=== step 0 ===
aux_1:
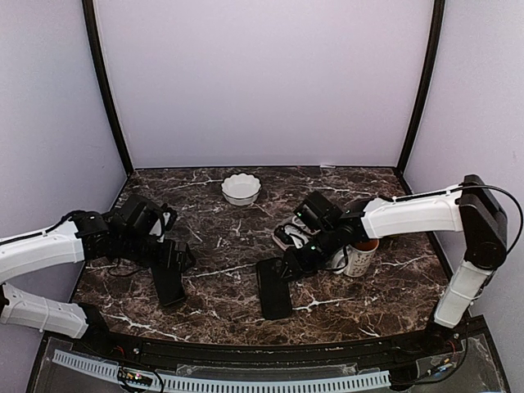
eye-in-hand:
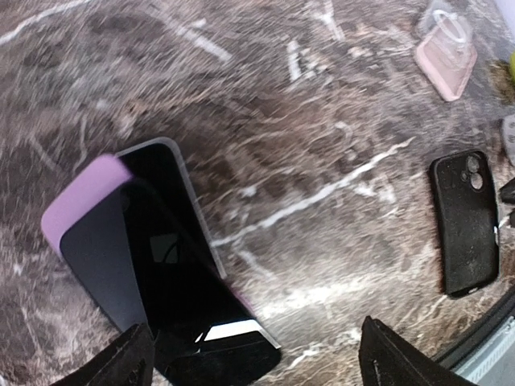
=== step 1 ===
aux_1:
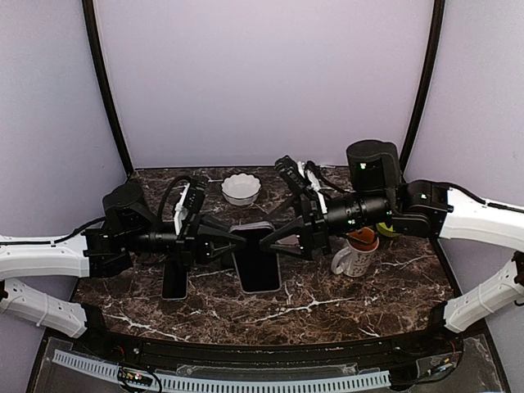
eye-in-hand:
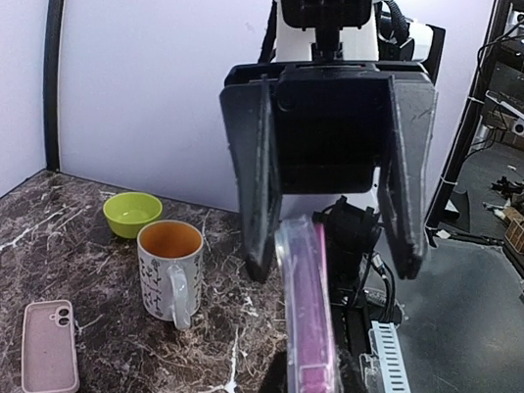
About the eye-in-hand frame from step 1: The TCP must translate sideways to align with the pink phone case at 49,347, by 12.9 inches to the left.
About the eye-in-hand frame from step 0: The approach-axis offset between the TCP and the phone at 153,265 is 2.1 inches.
